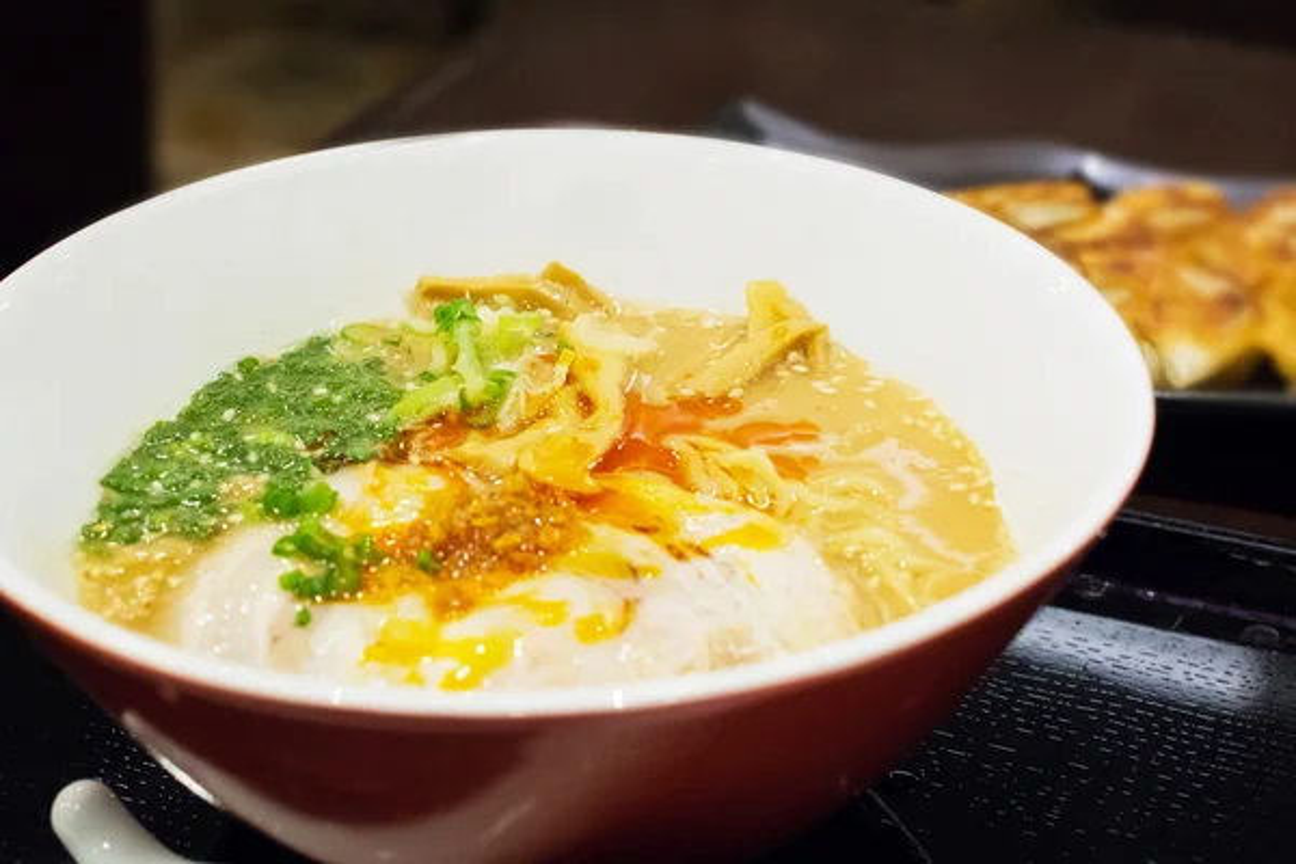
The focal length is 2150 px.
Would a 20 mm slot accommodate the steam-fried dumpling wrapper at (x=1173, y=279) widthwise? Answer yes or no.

No

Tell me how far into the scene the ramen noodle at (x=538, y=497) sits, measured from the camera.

Approx. 360 mm

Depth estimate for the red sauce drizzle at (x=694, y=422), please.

Approx. 409 mm

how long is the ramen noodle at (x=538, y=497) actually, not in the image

Approx. 155 mm

